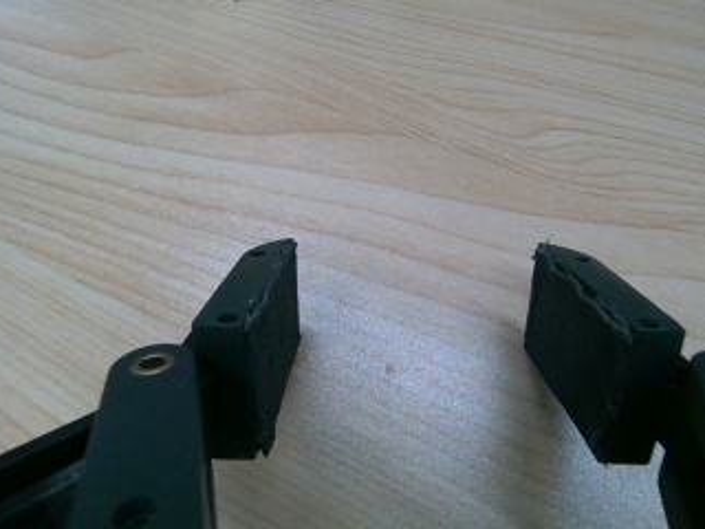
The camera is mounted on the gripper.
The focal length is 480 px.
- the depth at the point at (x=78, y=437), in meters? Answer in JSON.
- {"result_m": 0.067}
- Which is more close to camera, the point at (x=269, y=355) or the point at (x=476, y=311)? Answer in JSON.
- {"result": "point at (x=269, y=355)"}
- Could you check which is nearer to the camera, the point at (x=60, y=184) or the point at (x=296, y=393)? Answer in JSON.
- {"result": "point at (x=296, y=393)"}
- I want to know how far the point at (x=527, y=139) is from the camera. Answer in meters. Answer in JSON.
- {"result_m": 0.146}
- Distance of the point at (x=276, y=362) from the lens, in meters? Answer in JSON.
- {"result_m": 0.080}
